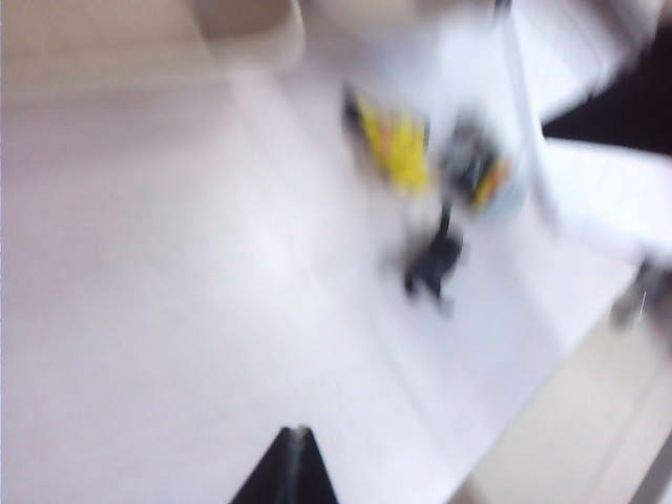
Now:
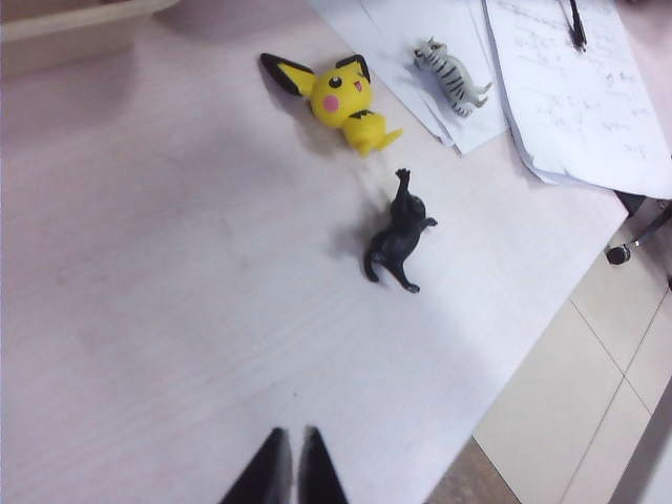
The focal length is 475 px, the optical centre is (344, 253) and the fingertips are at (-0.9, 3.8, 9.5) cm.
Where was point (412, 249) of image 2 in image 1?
[449, 270]
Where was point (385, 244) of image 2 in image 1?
[427, 262]
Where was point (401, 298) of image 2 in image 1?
[435, 314]
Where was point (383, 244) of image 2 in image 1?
[425, 262]
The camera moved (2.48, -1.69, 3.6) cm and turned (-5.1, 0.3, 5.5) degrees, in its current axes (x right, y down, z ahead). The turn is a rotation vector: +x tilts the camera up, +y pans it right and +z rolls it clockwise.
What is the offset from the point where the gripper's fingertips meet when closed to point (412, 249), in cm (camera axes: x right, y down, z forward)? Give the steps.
Same point in image 1: (449, 270)
Lens distortion: small
With the camera's turn undone = (449, 270) rotated by (5.1, -0.3, -5.5) degrees = (446, 218)
Shift in x = 446 - 412 = 34 px
Pixels from centre = 446 - 344 = 102 px
Depth = (focal length * move right - pixels from centre * move ahead) / shift = (475 * 2.48 - 102 * 3.6) / 34 = (1178 - 367.2) / 34 = 810.8 / 34 = 23.8 cm
Right of the camera = (x - centre x) * depth / focal length = (412 - 344) * 23.8 / 475 = 3.4 cm
Down from the camera = (y - centre y) * depth / focal length = (249 - 253) * 23.8 / 475 = -0.2 cm
Offset = (right, down, depth) - fingertips = (3.4, -0.2, 23.8) - (-0.9, 3.8, 9.5) = (4.3, -4.0, 14.3) cm
Is that point where the fingertips would close? no
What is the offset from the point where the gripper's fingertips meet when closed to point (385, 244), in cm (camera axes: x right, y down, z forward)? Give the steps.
Same point in image 1: (427, 262)
Lens distortion: small
With the camera's turn undone = (427, 262) rotated by (5.1, -0.3, -5.5) degrees = (423, 212)
Shift in x = 423 - 385 = 38 px
Pixels from centre = 423 - 344 = 79 px
Depth = (focal length * move right - pixels from centre * move ahead) / shift = (475 * 2.48 - 79 * 3.6) / 38 = (1178 - 284.4) / 38 = 893.6 / 38 = 23.5 cm
Right of the camera = (x - centre x) * depth / focal length = (385 - 344) * 23.5 / 475 = 2.0 cm
Down from the camera = (y - centre y) * depth / focal length = (244 - 253) * 23.5 / 475 = -0.4 cm
Offset = (right, down, depth) - fingertips = (2.0, -0.4, 23.5) - (-0.9, 3.8, 9.5) = (2.9, -4.2, 14.0) cm
Is that point where the fingertips would close? no
